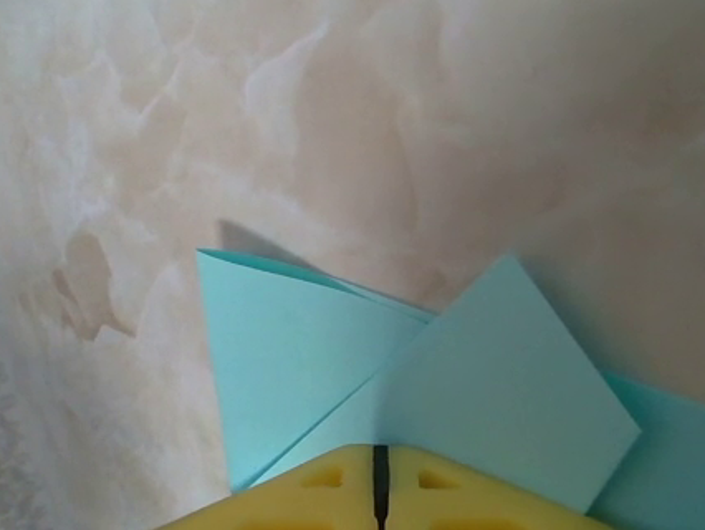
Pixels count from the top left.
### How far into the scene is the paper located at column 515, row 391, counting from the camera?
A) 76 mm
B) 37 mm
A) 76 mm

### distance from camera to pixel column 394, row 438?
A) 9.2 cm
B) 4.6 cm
A) 9.2 cm

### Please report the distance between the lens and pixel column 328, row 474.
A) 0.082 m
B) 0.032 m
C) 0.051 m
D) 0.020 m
A) 0.082 m

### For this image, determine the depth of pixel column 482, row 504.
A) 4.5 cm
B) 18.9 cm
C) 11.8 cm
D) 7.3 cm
D) 7.3 cm

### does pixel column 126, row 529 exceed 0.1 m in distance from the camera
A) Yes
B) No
A) Yes

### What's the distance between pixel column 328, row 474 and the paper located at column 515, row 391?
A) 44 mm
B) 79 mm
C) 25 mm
C) 25 mm

